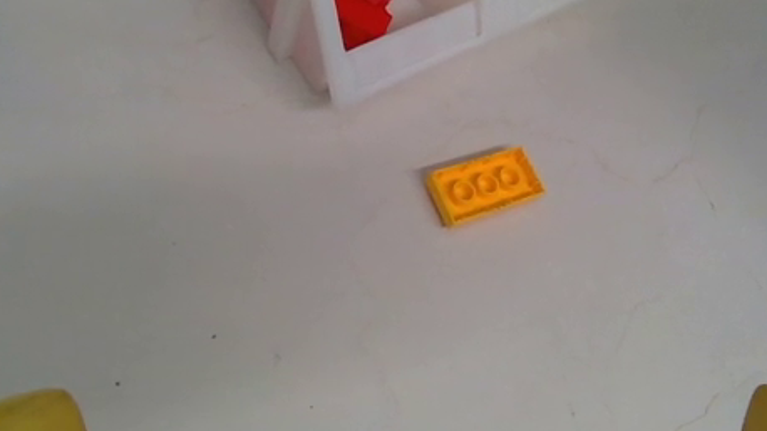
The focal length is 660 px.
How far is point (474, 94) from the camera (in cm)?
40.6
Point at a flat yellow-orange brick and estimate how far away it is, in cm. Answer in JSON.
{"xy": [486, 185], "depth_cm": 37.0}
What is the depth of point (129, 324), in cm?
29.0
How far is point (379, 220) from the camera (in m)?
0.35
